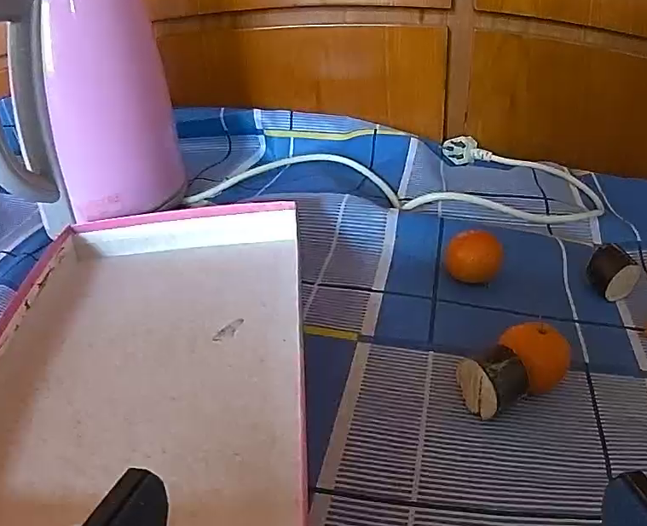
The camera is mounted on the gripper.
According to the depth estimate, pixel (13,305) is 29.1 cm from the camera.
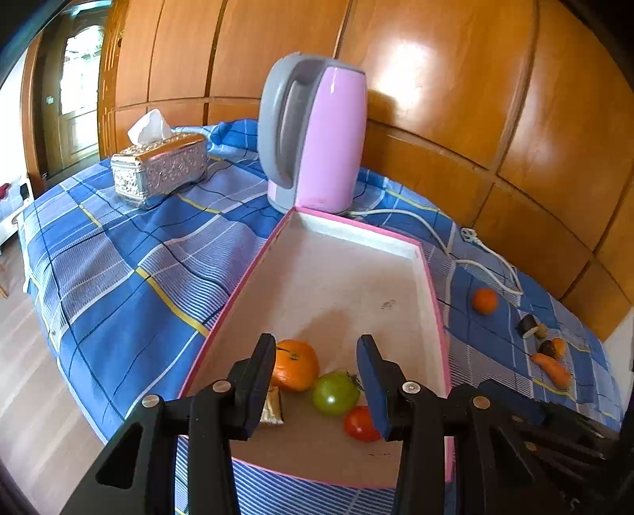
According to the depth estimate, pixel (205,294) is 21.7 cm from the camera.
